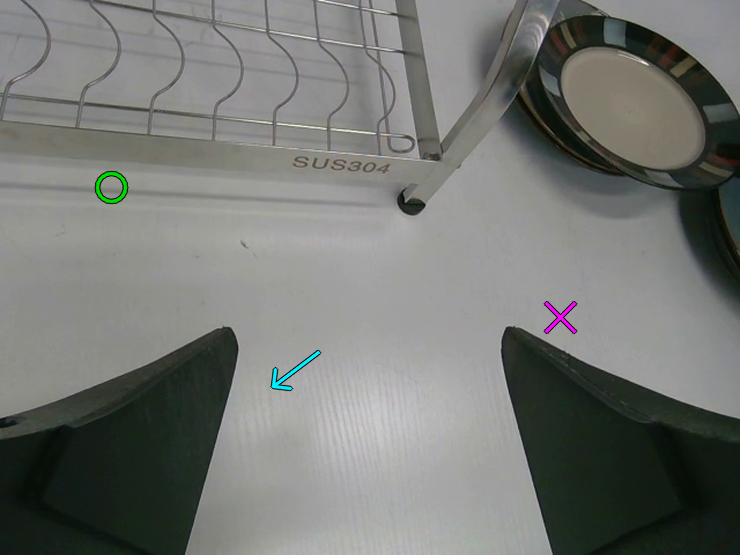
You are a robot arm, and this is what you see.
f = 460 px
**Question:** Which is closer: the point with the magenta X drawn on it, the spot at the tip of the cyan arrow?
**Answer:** spot at the tip of the cyan arrow

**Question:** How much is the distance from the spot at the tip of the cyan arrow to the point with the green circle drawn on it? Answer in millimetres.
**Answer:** 173

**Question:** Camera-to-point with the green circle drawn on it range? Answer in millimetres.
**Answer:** 304

